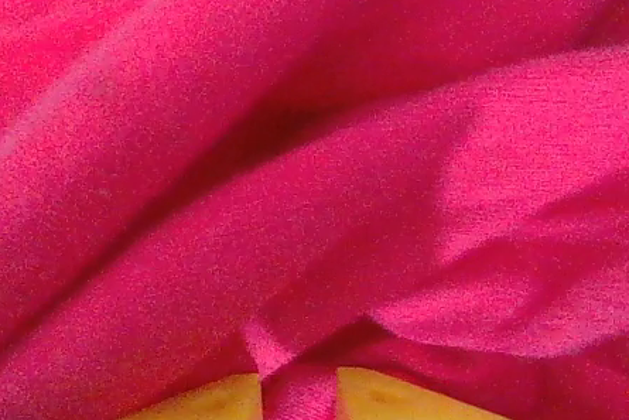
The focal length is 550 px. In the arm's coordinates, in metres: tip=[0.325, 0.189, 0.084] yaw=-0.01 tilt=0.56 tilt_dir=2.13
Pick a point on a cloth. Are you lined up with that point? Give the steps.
Cloth: pixel (409, 127)
Going straight down, the gripper lands at: (301, 395)
Offset right in the image ≈ 0.020 m
Offset up in the image ≈ 0.044 m
Image right, in the arm's axes = (cos(yaw), sin(yaw)) = (cos(-0.01), sin(-0.01)) = (1.000, -0.010)
Image up, in the arm's axes = (-sin(yaw), cos(yaw)) = (0.010, 1.000)
Move = offset right · image right + offset up · image up = 0.020 · (1.000, -0.010) + 0.044 · (0.010, 1.000) = (0.020, 0.044) m
Target = tip + move = (0.325, 0.189) + (0.020, 0.044) = (0.345, 0.233) m
Distance to move = √(0.020² + 0.044²) = 0.048 m
Lined up (within 0.02 m)? 0.048 ≥ 0.02, so no
